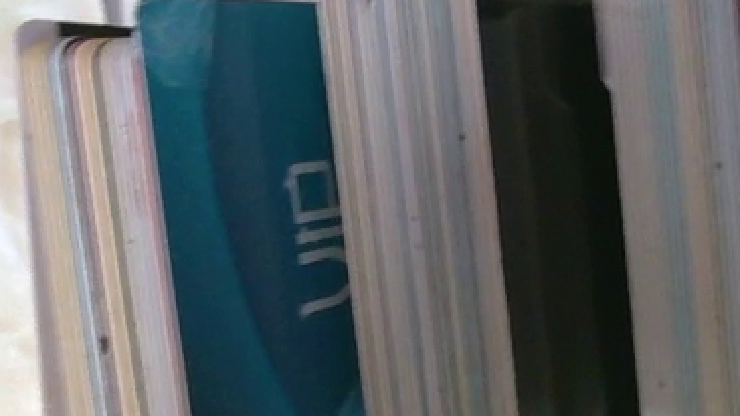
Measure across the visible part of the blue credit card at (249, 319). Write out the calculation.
True size ≈ 2.0 cm
Edges: (180, 328), (348, 307)
Size in the image = √((348 - 180)² + (328 - 307)²) = 169 px
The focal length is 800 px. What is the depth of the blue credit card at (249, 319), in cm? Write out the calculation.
Depth = focal length · true size / size in the image = 800 · 2.0 / 169 = 9.5 cm
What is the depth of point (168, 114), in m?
0.09
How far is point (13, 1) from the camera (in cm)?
17.9
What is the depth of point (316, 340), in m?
0.10
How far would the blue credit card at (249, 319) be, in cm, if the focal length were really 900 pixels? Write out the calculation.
Depth = focal length · true size / size in the image = 900 · 2.0 / 169 = 10.7 cm
